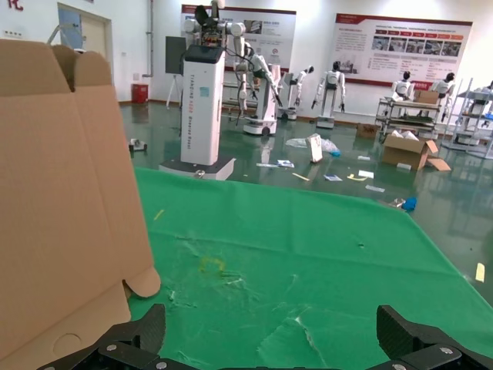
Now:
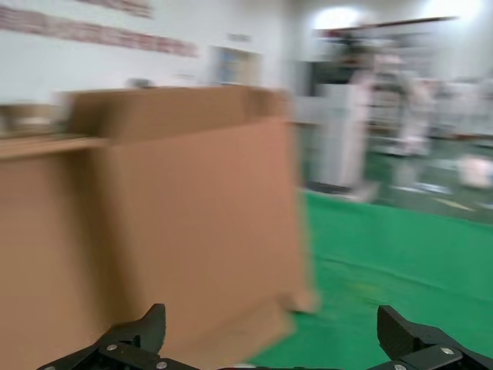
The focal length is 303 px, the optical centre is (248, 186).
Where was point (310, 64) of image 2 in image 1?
[170, 38]
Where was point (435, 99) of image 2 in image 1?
[286, 85]
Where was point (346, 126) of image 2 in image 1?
[206, 105]
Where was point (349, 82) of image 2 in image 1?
[207, 60]
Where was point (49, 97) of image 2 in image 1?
out of view
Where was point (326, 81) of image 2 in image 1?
[186, 58]
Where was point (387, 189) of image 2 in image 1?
[244, 165]
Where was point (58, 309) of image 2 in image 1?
out of view
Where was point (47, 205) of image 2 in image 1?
out of view
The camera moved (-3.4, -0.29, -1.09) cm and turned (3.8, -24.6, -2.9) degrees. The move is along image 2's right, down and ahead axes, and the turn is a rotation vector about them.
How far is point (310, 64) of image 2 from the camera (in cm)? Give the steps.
Match in image 1: (170, 38)
Lens distortion: small
Corrected for the turn = (170, 38) rotated by (-3.8, 24.6, 2.9) degrees = (309, 63)
Parallax in x = 309 − 310 = -1 px, too small to triangulate
Estimated depth ≈ 563.3 cm
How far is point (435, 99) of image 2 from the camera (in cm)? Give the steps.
Match in image 1: (286, 85)
Lens distortion: small
Corrected for the turn = (286, 85) rotated by (-3.8, 24.6, 2.9) degrees = (439, 98)
Parallax in x = 439 − 435 = 4 px, too small to triangulate
Estimated depth ≈ 524.8 cm
